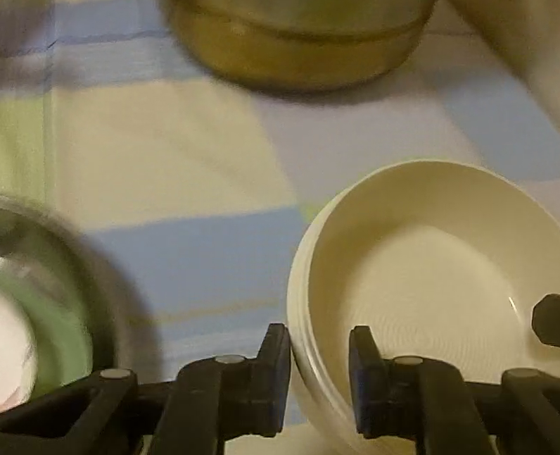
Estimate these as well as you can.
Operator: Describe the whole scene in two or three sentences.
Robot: A cream-colored, rounded container sits at the lower right, with the black jaws of a gripper at its rim. A shiny metallic vessel is partly visible at the top, and a metal container with green and white items inside is partly visible at the left. Everything is on a surface covered by a multicolored cloth.
Operator: Ranking the surface at (177,116) and the surface at (526,201) by distance from the camera, which comes out farther?
Robot: The surface at (177,116) is the more distant one.
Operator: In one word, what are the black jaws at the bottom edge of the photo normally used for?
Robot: Gripping
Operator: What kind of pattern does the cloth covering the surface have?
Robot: The cloth has a checked pattern of blue, cream, and pale grey blocks with some green and yellow.
